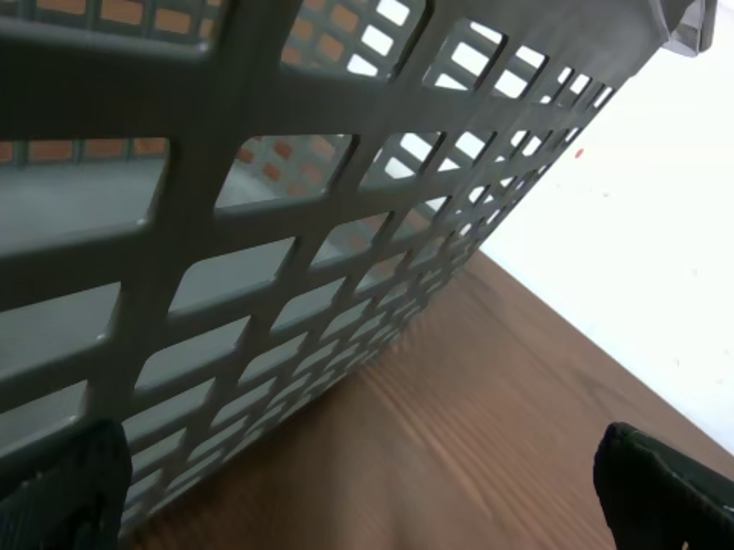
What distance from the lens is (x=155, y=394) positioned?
10.2cm

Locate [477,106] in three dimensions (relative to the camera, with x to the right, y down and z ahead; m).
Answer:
(0.026, -0.040, 0.119)

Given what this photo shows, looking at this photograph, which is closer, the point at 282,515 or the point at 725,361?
the point at 282,515

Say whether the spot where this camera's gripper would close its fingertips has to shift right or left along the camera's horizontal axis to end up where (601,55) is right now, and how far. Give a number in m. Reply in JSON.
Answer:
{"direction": "right", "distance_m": 0.083}

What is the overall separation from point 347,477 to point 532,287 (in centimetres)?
42.7

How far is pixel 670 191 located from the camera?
532 mm

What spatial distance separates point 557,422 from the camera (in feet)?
1.422

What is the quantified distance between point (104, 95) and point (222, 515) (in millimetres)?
237

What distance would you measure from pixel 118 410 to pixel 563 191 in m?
0.587

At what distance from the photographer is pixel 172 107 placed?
0.053 meters

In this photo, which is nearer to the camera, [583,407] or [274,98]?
[274,98]

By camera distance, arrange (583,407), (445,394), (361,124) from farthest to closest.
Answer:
(583,407), (445,394), (361,124)

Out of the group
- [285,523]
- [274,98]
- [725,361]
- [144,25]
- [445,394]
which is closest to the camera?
[274,98]

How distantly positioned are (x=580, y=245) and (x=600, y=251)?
23 mm

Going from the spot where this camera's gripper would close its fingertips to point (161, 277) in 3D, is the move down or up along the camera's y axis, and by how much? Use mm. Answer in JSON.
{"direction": "up", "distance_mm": 34}

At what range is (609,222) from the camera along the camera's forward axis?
572 millimetres

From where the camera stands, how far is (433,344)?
43.8 centimetres

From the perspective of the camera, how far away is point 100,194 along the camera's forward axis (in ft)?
1.087

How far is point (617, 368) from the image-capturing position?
22.66 inches

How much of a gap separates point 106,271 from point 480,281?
543 millimetres

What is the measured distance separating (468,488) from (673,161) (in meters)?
0.415

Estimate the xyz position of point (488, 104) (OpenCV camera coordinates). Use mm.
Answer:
(30, -43, 124)

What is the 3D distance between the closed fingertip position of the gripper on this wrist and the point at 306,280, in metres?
0.041

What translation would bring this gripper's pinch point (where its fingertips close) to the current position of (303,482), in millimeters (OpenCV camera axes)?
(-33, 81, 177)

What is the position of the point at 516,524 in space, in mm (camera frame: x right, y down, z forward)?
(97, 163, 323)

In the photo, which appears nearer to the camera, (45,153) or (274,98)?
(274,98)

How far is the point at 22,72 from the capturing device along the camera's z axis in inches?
1.58
